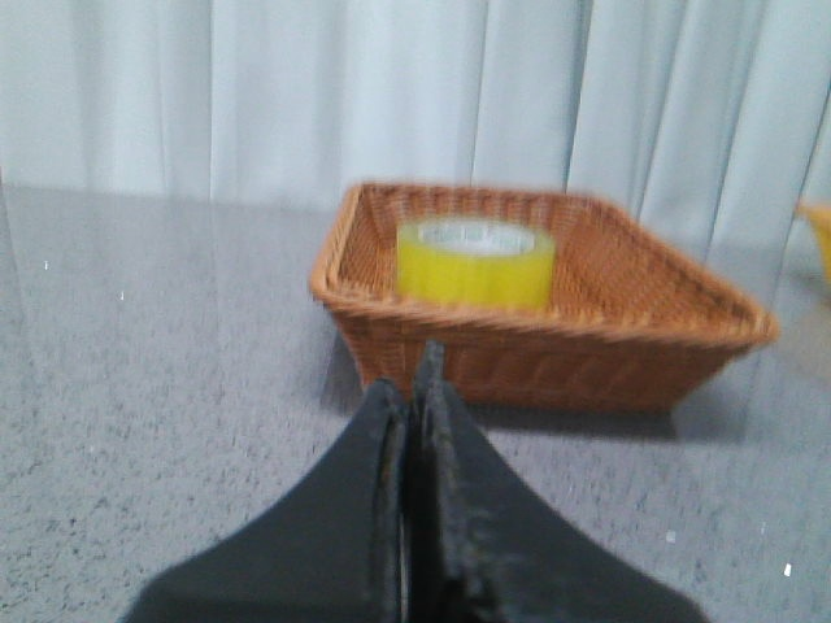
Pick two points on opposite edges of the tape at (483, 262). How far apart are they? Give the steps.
Real size ≈ 10.3 cm
Edge pixels: (398, 255), (552, 268)
Size in the image = √((552 − 398)² + (268 − 255)²) = 155 px
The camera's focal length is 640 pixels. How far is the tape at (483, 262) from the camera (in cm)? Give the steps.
Depth = focal length × real size ÷ size in the image = 640 × 10.3 ÷ 155 = 42.5 cm
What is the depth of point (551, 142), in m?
0.758
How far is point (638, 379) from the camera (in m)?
0.328
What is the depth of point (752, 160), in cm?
76.2
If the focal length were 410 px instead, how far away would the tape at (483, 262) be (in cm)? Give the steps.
Depth = focal length × real size ÷ size in the image = 410 × 10.3 ÷ 155 = 27.2 cm
